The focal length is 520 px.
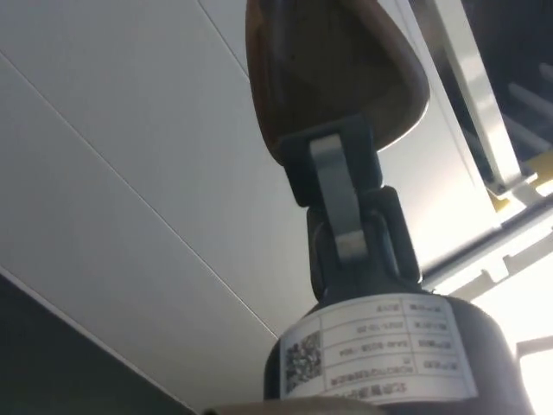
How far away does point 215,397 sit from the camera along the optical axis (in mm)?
1883

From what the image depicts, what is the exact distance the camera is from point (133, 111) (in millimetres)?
1226

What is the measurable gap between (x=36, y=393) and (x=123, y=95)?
0.797 metres

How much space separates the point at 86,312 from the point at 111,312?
0.068m

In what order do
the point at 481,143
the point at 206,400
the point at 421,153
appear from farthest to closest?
the point at 481,143 → the point at 206,400 → the point at 421,153

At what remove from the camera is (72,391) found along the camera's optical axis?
1.469 metres

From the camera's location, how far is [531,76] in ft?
8.847

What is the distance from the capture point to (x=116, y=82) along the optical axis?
46.45 inches

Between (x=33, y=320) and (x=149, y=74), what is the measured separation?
75.8 centimetres

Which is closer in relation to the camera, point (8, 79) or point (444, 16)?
point (8, 79)

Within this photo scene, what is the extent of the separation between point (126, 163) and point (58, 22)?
350 mm

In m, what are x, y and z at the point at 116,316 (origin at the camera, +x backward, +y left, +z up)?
(-1.561, 0.478, -0.293)

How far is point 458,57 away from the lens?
70.75 inches

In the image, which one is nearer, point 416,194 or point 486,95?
point 416,194

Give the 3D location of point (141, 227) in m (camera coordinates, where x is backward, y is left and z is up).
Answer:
(-1.410, 0.366, -0.029)

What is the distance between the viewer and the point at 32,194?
4.207ft

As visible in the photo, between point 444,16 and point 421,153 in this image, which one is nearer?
point 421,153

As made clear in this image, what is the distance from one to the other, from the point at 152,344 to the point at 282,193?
0.657 meters

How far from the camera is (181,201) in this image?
139.2cm

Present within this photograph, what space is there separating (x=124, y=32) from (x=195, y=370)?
112.1cm

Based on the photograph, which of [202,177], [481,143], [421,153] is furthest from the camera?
[481,143]

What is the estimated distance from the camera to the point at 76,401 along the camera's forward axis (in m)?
1.465

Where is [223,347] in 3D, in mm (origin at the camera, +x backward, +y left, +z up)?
(-1747, 182, -432)
